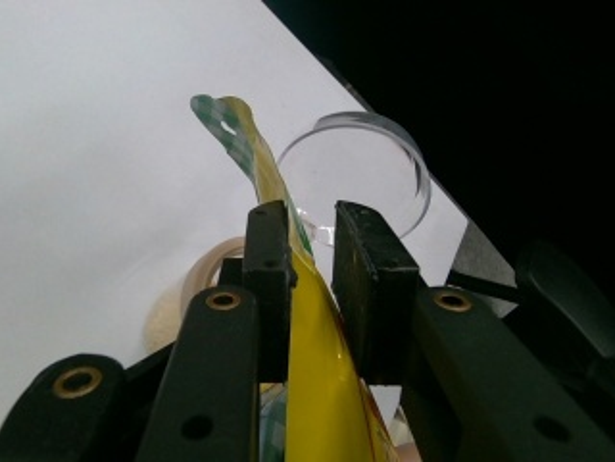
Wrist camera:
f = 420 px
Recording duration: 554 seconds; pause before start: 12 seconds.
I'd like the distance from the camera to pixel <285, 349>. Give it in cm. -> Around 8.2 centimeters.
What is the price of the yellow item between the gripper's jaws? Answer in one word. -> Unknown
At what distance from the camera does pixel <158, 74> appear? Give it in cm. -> Around 35.4 centimeters.
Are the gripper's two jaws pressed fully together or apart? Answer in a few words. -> Apart, with a gap
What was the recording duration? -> The recording duration was 554 seconds.
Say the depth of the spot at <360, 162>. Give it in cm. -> Around 21.2 centimeters.
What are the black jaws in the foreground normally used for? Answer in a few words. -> Gripping and holding objects
